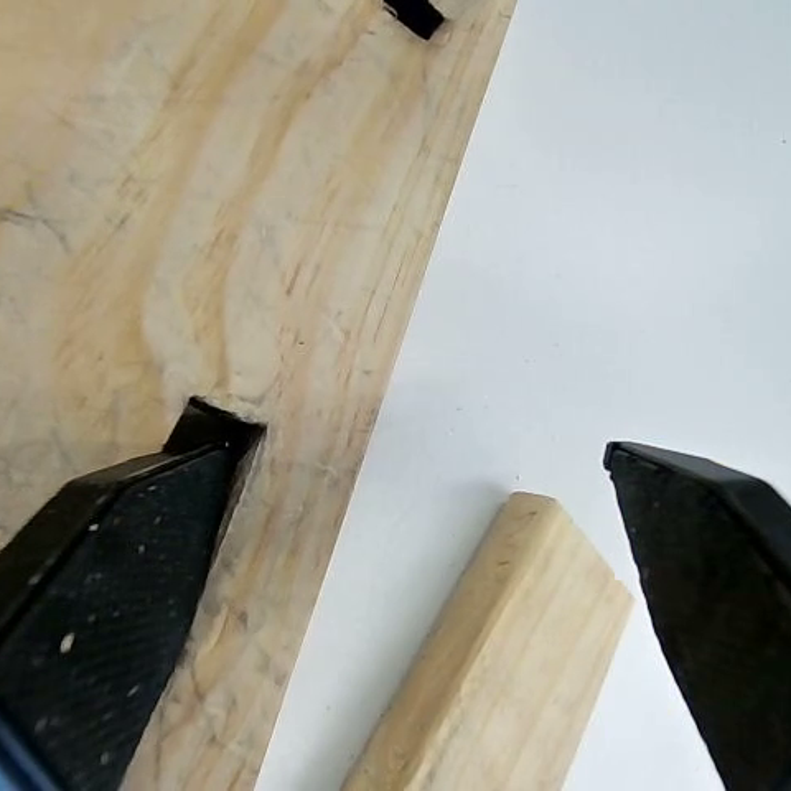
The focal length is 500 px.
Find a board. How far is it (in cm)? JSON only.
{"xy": [490, 709], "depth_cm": 11.1}
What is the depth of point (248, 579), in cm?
9.8
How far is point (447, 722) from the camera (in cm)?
10.6
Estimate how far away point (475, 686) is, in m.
0.110
